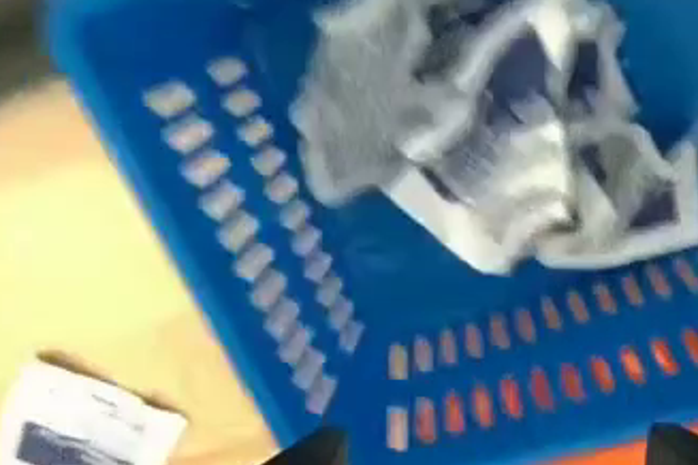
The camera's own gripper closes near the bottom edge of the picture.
1. I need the approach-axis distance from the fingertips to the blue bin at pixel (255, 310).
Still 34 mm.
2. What planar nudge makes the fingers point straight at the blue bin at pixel (255, 310)?
45 mm left and 11 mm up, then it's aligned.
